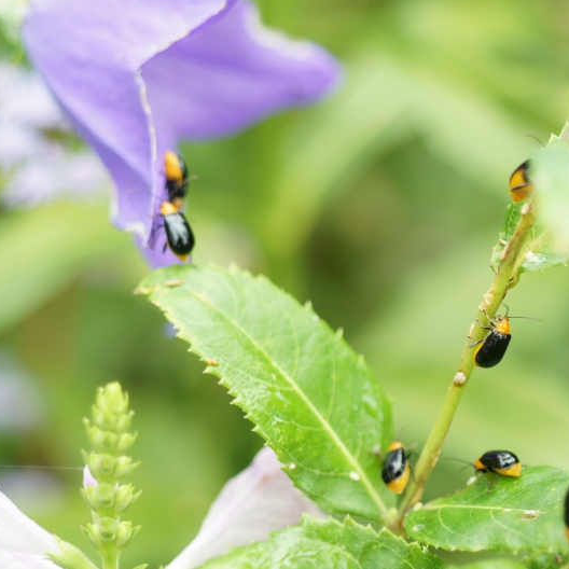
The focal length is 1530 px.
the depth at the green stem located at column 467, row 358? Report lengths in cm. around 19.6 cm
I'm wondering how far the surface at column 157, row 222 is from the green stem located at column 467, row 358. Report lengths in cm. around 7.5 cm
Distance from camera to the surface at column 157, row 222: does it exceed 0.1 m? yep
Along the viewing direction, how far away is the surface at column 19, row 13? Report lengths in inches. around 10.3 in
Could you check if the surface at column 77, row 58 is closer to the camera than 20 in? yep
